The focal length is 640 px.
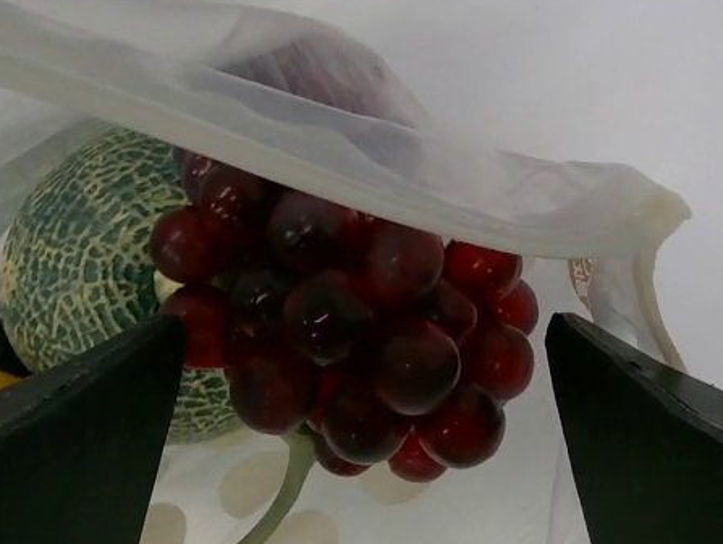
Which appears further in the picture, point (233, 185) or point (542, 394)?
point (542, 394)

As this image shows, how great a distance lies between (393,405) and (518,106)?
0.685 feet

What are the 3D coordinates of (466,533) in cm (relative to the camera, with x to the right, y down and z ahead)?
(4.5, 11.1, 27.2)

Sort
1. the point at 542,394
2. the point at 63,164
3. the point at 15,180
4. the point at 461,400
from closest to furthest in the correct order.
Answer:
the point at 461,400, the point at 63,164, the point at 542,394, the point at 15,180

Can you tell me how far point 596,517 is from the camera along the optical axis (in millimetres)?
121

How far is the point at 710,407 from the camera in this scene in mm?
91

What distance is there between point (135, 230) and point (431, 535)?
7.06 inches

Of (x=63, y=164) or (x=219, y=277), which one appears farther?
(x=63, y=164)

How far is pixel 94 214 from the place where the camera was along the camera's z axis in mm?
190

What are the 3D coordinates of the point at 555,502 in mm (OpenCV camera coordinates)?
(83, 98, 271)

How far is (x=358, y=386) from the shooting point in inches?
5.68

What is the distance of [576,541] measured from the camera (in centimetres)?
26.7

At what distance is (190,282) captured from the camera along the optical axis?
0.161m

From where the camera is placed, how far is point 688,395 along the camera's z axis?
0.314 feet

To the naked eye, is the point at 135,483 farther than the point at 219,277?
No

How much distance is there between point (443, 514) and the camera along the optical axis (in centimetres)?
27.5

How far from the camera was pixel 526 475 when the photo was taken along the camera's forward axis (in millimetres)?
274

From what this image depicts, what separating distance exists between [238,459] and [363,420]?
0.160m

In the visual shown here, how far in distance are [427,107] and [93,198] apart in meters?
0.172

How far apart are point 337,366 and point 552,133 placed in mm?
201

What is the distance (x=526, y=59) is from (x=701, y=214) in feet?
0.364

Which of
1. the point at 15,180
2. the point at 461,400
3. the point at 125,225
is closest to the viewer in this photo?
the point at 461,400

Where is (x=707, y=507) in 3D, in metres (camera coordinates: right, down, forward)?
(0.044, 0.030, 0.080)
